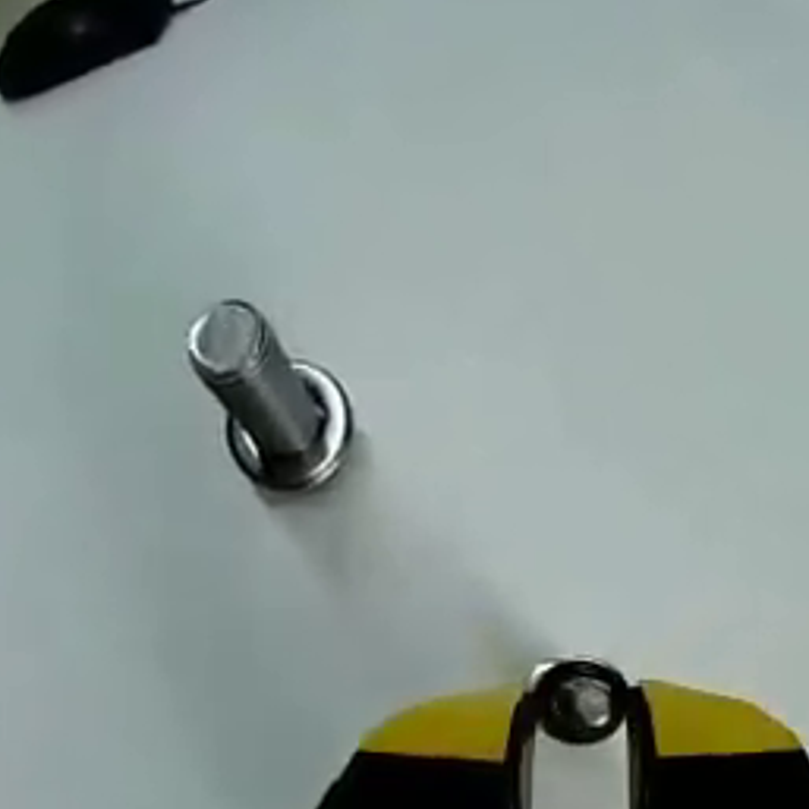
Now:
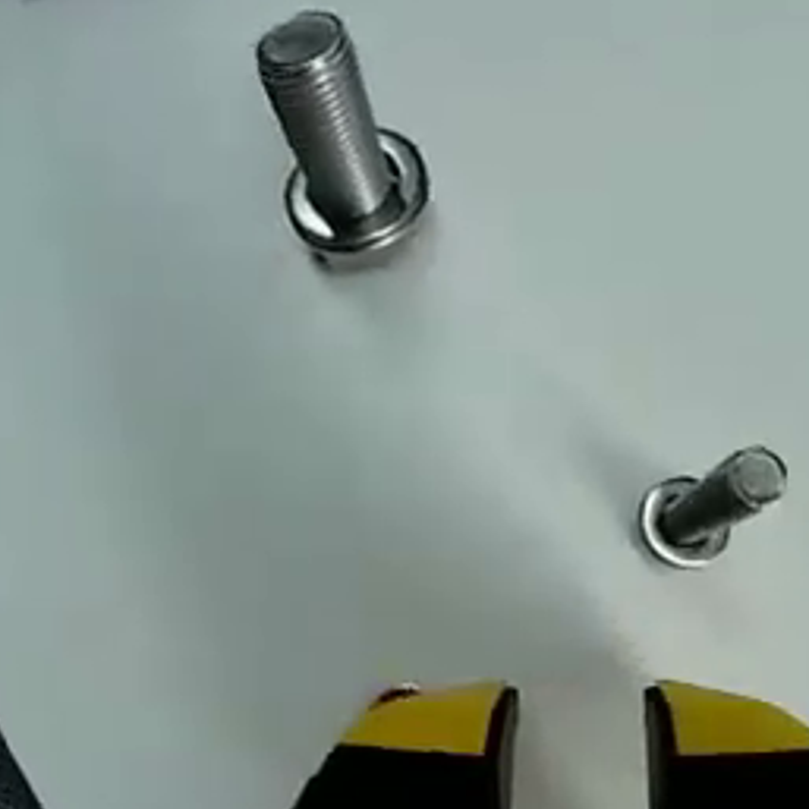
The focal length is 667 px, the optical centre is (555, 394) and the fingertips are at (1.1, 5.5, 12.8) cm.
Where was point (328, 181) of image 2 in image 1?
[261, 430]
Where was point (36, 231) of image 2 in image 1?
[9, 389]
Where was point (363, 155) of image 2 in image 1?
[291, 410]
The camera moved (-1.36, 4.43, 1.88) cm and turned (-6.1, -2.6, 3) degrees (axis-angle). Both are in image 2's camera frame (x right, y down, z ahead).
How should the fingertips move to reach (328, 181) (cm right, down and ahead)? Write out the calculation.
Match in image 1: (261, 430)
Lens distortion: too large to triangulate
Estimated depth ≈ 13.8 cm
Right of the camera ≈ -5.1 cm
Down from the camera ≈ -4.8 cm
Offset = (right, down, depth) - fingertips = (-5.1, -4.8, 13.8) - (1.1, 5.5, 12.8) = (-6.2, -10.3, 1.0) cm
Between the fingers? no
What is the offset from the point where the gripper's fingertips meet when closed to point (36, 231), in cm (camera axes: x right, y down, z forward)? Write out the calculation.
Match in image 1: (9, 389)
Lens distortion: too large to triangulate
Estimated depth ≈ 16.7 cm
Right of the camera ≈ -17.3 cm
Down from the camera ≈ -5.5 cm
Offset = (right, down, depth) - fingertips = (-17.3, -5.5, 16.7) - (1.1, 5.5, 12.8) = (-18.4, -11.0, 3.9) cm
Between the fingers? no
